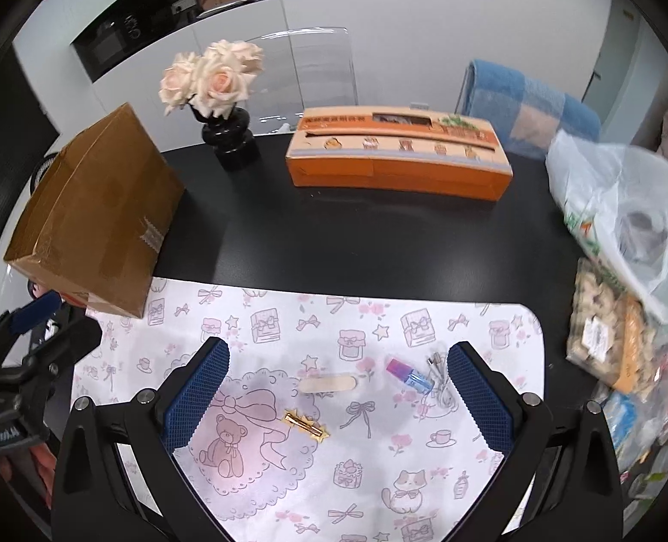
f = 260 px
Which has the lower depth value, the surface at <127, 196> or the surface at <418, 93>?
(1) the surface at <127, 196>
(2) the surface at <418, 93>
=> 1
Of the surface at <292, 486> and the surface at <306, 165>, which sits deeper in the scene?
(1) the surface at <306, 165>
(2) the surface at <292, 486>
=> 1
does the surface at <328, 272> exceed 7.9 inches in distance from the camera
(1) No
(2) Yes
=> 2
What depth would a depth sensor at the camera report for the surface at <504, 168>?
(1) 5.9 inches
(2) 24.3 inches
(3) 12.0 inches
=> 3
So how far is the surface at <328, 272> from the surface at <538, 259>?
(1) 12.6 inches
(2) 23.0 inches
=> 1
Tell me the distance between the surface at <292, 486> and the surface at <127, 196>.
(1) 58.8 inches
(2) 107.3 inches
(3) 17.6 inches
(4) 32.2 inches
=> 3
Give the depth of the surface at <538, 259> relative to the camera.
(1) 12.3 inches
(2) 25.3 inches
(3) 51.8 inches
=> 1
